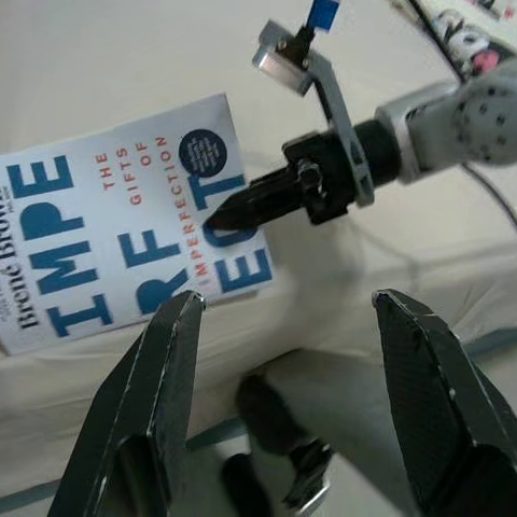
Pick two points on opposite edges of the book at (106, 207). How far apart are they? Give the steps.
Physical size ≈ 13.2 cm
Opposite edges: (88, 135), (136, 321)
Apparent size = √((136 - 88)² + (321 - 135)²) = 192 px
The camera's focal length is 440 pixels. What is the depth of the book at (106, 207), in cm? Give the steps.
Distance from the camera = focal length × physical size / apparent size = 440 × 13.2 / 192 = 30.2 cm
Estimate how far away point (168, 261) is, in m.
0.304
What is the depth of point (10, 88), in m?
0.419
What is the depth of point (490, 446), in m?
0.066
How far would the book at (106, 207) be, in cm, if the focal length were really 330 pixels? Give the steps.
Distance from the camera = focal length × physical size / apparent size = 330 × 13.2 / 192 = 22.7 cm
